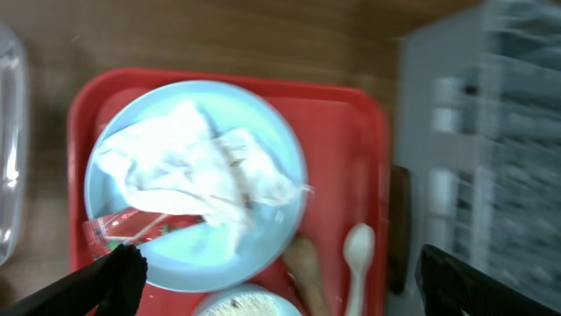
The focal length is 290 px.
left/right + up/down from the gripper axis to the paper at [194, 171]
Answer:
0.079 m to the left and 0.054 m down.
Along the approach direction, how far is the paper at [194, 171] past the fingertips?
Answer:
Approximately 0.160 m.
